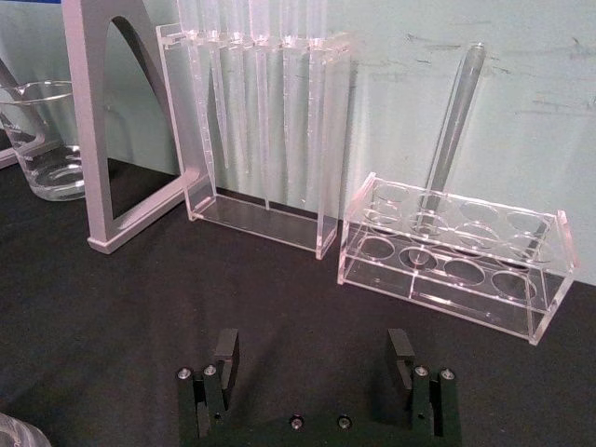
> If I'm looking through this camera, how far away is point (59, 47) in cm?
47.2 cm.
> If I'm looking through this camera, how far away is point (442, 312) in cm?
29.0 cm.
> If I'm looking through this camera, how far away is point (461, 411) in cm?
22.5 cm.
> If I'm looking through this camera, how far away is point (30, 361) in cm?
25.0 cm.
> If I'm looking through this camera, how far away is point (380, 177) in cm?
36.0 cm.
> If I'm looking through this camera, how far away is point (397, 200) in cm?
35.1 cm.
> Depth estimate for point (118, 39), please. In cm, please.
41.6 cm.
